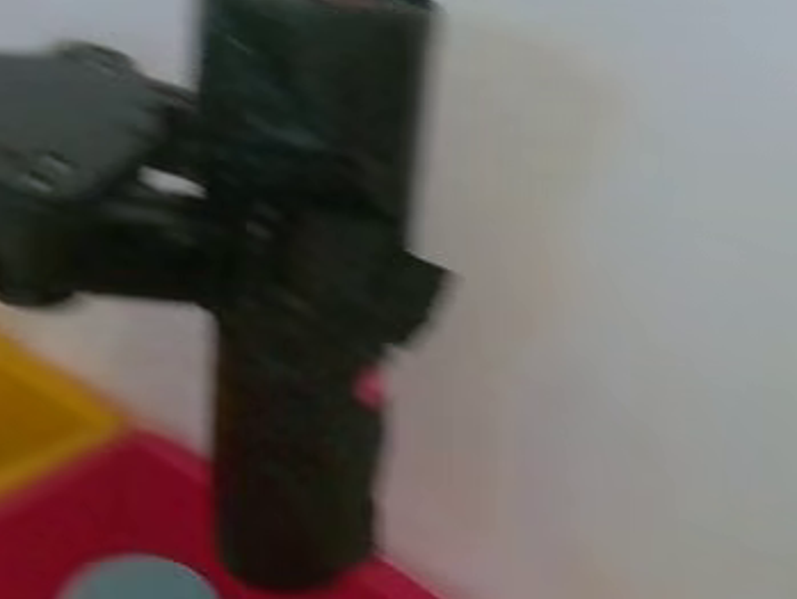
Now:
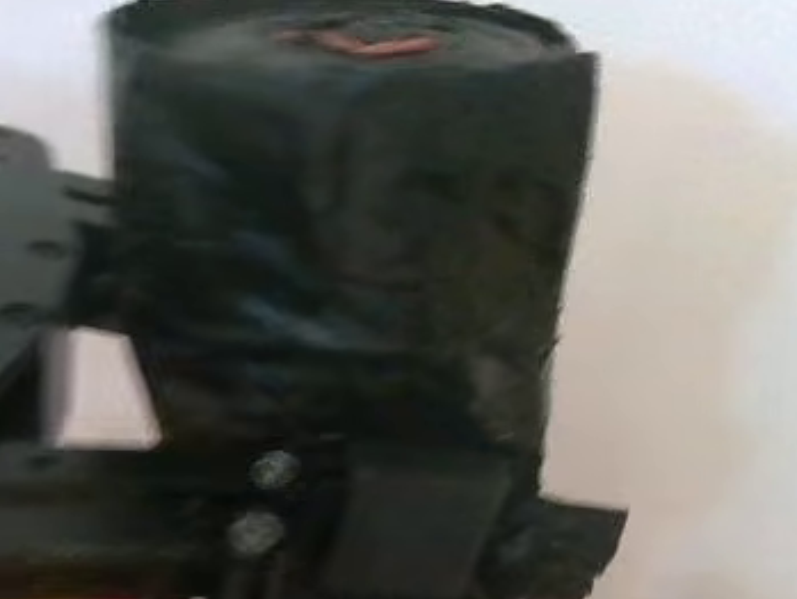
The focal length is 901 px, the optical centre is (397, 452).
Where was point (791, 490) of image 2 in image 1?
[628, 311]
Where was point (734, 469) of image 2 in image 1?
[594, 299]
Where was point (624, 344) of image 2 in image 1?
[525, 216]
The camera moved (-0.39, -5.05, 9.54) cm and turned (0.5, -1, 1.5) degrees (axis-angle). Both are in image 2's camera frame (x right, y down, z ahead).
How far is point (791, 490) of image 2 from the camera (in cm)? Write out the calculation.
Match in image 1: (628, 311)
Lens distortion: small
Corrected for the turn = (628, 311) rotated by (-0.5, 1, -1.5) degrees = (641, 312)
Shift in y = 312 - 490 = -178 px
Pixels from centre = 312 - 452 = -140 px
Depth = (focal length * move down - pixels from centre * move ahead) / shift = (901 * (-5.05) - (-140) * 9.54) / (-178) = (-4550.05 - (-1335.6)) / (-178) = -3214.45 / (-178) = 18.1 cm
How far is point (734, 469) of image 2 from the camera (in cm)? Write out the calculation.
Match in image 1: (594, 299)
Lens distortion: small
Corrected for the turn = (594, 299) rotated by (-0.5, 1, -1.5) degrees = (606, 301)
Shift in y = 301 - 469 = -168 px
Pixels from centre = 301 - 452 = -151 px
Depth = (focal length * move down - pixels from centre * move ahead) / shift = (901 * (-5.05) - (-151) * 9.54) / (-168) = (-4550.05 - (-1440.54)) / (-168) = -3109.51 / (-168) = 18.5 cm
